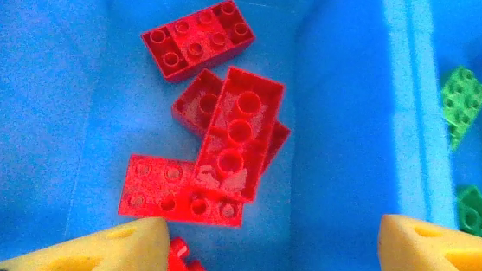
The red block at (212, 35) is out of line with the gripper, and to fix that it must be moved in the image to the right.
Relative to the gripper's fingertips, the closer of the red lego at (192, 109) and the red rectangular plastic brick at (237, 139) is the red rectangular plastic brick.
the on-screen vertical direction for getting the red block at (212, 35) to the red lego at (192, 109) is down
